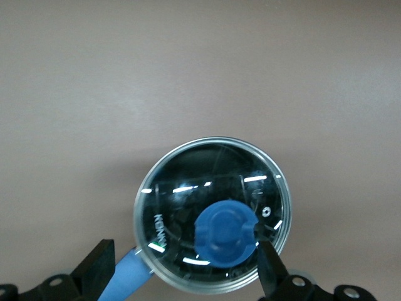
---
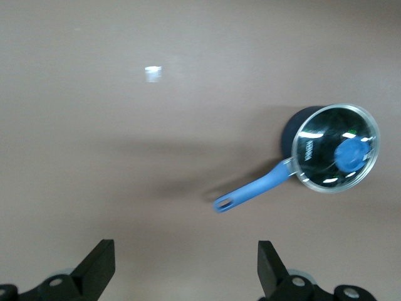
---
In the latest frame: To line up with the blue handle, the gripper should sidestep right.
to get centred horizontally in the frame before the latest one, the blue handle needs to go right.
